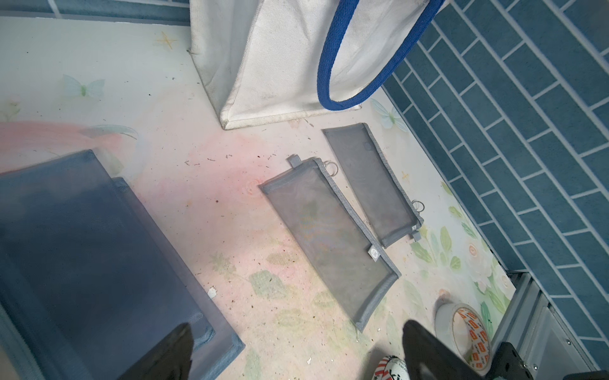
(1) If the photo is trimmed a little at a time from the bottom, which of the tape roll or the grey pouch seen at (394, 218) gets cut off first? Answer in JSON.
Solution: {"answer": "the tape roll"}
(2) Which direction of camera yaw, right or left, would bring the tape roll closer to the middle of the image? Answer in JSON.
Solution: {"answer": "right"}
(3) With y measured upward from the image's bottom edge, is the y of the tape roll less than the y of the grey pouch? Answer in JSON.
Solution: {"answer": "yes"}
